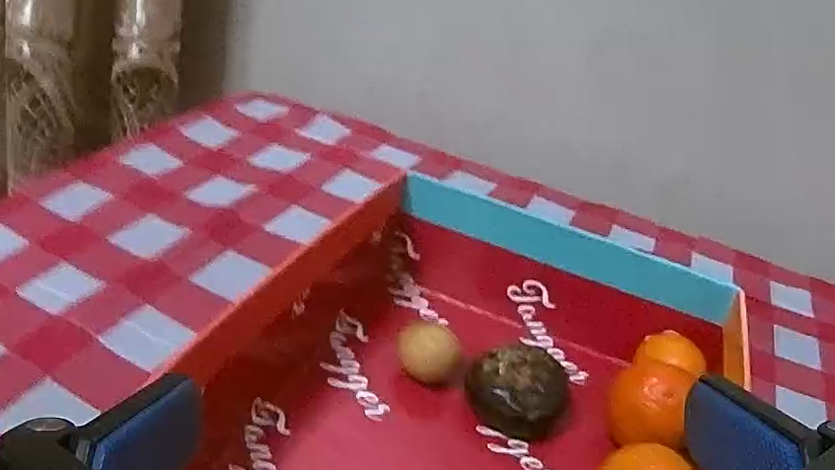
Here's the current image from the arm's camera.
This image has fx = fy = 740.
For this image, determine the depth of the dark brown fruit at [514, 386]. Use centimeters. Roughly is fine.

about 27 centimeters

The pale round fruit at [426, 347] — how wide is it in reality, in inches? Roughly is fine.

about 1 inch

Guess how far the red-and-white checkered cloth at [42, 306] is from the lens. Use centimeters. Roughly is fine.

about 29 centimeters

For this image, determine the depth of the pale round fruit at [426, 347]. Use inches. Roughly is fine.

about 11 inches

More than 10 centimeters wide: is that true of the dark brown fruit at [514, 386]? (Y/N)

N

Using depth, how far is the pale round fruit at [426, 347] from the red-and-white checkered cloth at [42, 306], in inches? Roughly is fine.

about 7 inches

